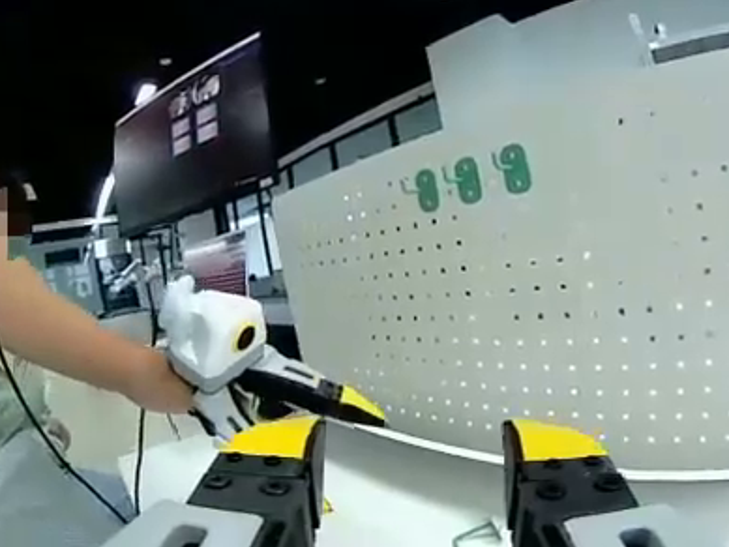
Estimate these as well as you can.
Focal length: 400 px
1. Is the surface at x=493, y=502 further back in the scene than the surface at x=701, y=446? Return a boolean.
True
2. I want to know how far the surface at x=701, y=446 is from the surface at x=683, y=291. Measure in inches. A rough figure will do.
About 6 inches
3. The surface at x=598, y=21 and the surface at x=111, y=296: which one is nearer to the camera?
The surface at x=598, y=21
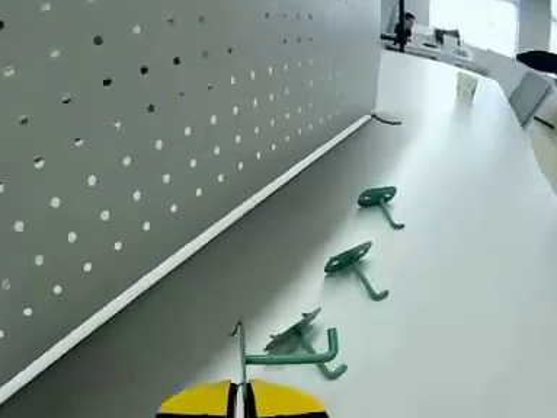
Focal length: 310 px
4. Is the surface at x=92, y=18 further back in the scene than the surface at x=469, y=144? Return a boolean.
False
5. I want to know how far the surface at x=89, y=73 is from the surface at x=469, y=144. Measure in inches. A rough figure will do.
About 22 inches
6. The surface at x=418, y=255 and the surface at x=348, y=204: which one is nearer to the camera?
The surface at x=418, y=255
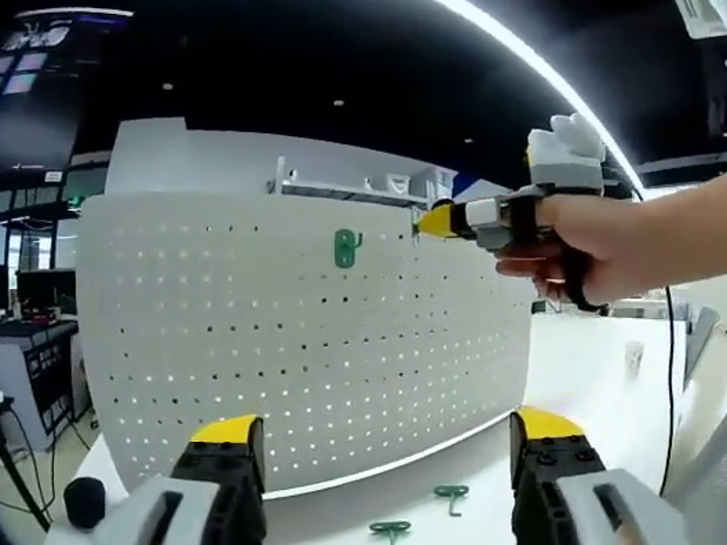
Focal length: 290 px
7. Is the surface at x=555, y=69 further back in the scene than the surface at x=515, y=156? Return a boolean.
False
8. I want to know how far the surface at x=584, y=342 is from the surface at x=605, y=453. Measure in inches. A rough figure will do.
About 35 inches
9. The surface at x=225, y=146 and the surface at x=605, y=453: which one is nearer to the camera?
The surface at x=605, y=453
